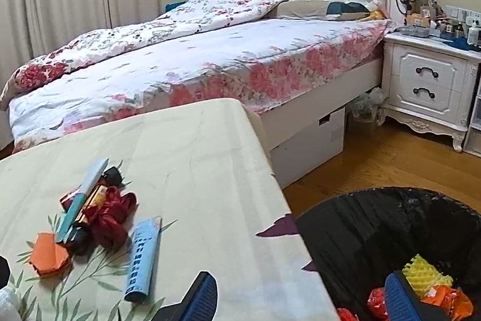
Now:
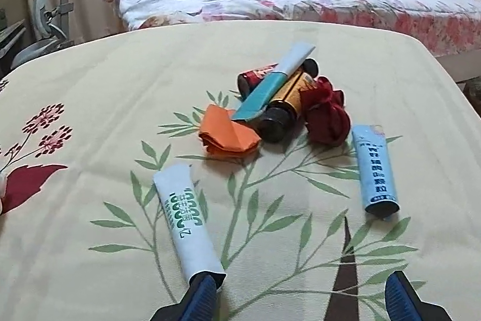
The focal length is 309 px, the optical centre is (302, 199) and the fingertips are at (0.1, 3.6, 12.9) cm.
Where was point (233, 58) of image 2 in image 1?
[72, 177]
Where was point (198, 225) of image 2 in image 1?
out of view
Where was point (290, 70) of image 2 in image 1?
[88, 188]
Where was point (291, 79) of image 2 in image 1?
[90, 195]
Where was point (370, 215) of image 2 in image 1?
[133, 303]
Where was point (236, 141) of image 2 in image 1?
[53, 261]
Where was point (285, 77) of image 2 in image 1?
[85, 196]
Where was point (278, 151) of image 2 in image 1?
[84, 261]
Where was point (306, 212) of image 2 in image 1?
[94, 309]
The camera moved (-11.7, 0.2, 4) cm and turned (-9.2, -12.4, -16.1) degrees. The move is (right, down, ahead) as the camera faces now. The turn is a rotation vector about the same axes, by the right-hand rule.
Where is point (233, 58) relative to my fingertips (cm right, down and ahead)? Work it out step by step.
In image 1: (72, 177)
Lens distortion: too large to triangulate
Depth ≈ 29.5 cm
Right of the camera ≈ -7.2 cm
Down from the camera ≈ -14.8 cm
From the fingertips = (right, down, depth) − fingertips = (-7.2, -14.8, 29.5) − (0.1, 3.6, 12.9) = (-7.3, -18.4, 16.6) cm
Would closing now pinch that exact spot? no
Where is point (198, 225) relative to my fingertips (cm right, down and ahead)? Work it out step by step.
In image 1: out of view, so can't triangulate
Depth ≈ 14.5 cm
Right of the camera ≈ -5.1 cm
Down from the camera ≈ 1.3 cm
From the fingertips = (right, down, depth) − fingertips = (-5.1, 1.3, 14.5) − (0.1, 3.6, 12.9) = (-5.2, -2.3, 1.6) cm
Would closing now pinch that exact spot? no
